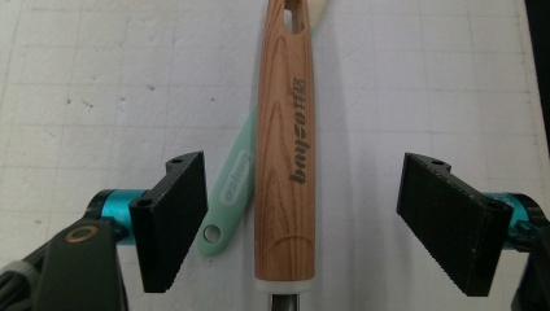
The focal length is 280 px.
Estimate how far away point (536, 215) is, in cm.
6.6
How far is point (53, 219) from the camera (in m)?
0.12
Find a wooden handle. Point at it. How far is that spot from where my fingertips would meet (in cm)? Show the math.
Where the fingertips would meet: pixel (299, 173), depth ~ 11.4 cm
Wooden handle: pixel (286, 149), depth ~ 9.7 cm
Forward = object depth - fingertip depth = 9.7 - 11.4 = -1.7 cm
Right of the fingertips ~ -0.6 cm
Down from the fingertips ~ -0.9 cm
Total distance = sqrt(forward**2 + right**2 + down**2) = sqrt((-1.7)**2 + (-0.6)**2 + (-0.9)**2) = 2.0 cm
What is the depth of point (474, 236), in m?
0.06
